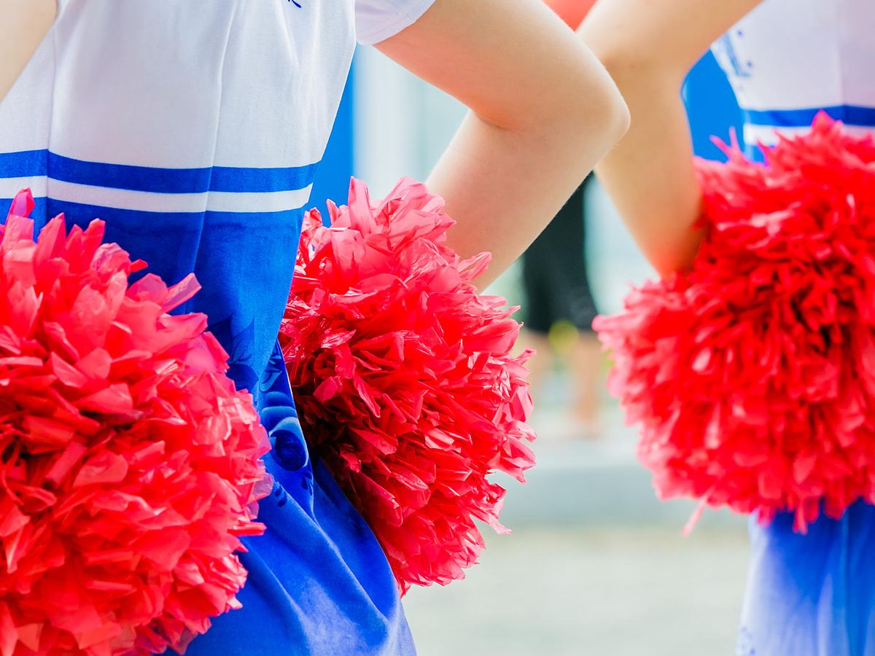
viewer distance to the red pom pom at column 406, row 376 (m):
1.3
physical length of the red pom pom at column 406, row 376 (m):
0.3
